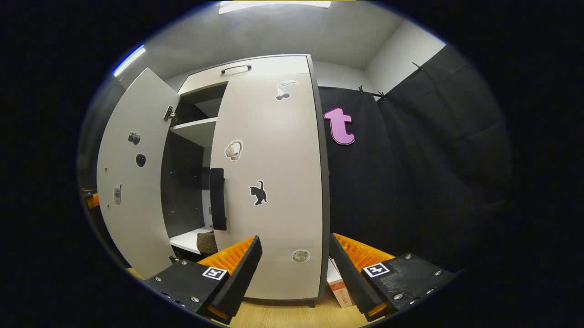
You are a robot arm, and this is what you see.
Roughly how far is the spot at (393, 203) from the spot at (325, 102) in the actual scene?
Options: 1230 mm | 852 mm | 1777 mm
=> 852 mm
What's the depth of the spot at (393, 203) in this frame?
Options: 697 mm | 384 mm
=> 697 mm
The spot at (325, 102) vs the spot at (212, 100): how much deeper into the scene is the first?
Options: 180 mm | 841 mm | 1816 mm | 390 mm
=> 390 mm
Could you check if the spot at (327, 91) is closer to the camera than 2000 mm?
Options: Yes | No
=> Yes
How far apart are the spot at (224, 242) and the spot at (327, 91) in real space, point to point?
Options: 2230 mm | 1094 mm | 1562 mm
=> 1094 mm
At what distance from the camera does the spot at (307, 207) appear?
Options: 86 mm | 529 mm | 288 mm | 157 mm
=> 288 mm
Give the depth of the spot at (300, 217) relative to the camera.
Options: 599 mm | 284 mm | 1263 mm | 2661 mm
=> 284 mm
